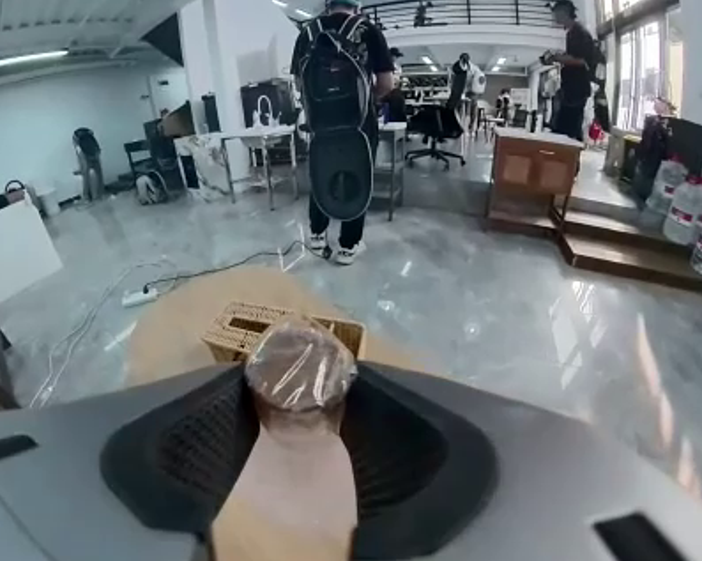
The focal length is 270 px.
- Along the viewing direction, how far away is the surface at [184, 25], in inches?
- ~87.5 inches
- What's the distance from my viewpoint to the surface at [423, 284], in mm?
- ~1594 millimeters
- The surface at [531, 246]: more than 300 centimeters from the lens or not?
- No
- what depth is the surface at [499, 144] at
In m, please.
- ~1.710 meters
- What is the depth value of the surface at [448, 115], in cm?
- ~238.6 centimeters
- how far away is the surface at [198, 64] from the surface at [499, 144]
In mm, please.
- ~3996 millimeters
